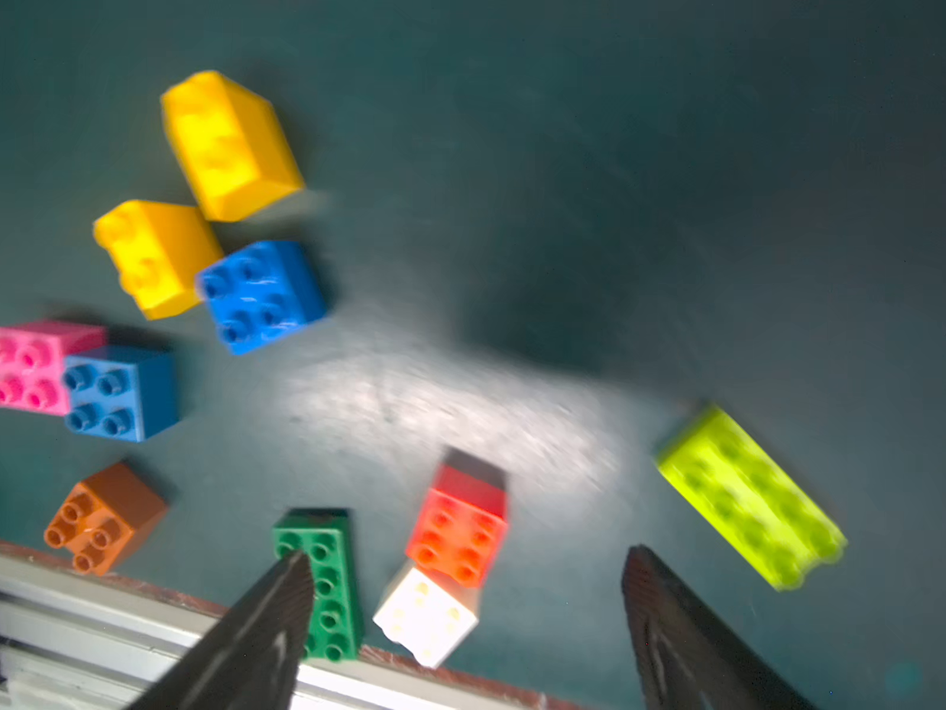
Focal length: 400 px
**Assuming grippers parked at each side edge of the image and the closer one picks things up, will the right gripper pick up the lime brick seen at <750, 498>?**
yes

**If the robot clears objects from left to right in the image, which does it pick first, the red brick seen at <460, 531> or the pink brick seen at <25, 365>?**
the pink brick

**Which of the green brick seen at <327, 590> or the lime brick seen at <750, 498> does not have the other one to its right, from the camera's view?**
the lime brick

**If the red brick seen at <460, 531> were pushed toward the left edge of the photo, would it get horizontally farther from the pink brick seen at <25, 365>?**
no

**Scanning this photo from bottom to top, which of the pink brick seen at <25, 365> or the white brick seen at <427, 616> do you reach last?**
the pink brick

